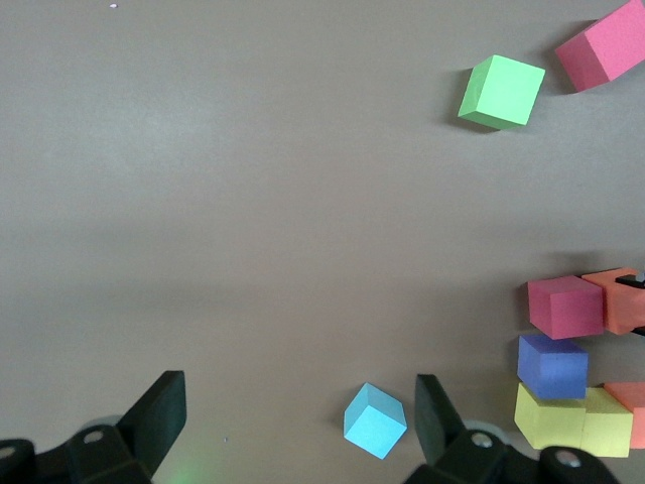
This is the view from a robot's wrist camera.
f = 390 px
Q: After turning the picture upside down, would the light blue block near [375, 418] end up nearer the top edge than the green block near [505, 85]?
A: yes
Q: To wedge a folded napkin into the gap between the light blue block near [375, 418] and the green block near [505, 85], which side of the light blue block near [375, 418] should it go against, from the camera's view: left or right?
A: right
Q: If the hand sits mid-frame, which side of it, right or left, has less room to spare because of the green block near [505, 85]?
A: right
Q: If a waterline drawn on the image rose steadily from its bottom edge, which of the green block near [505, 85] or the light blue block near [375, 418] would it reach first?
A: the light blue block
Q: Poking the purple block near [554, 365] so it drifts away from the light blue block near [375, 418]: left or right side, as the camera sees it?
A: left
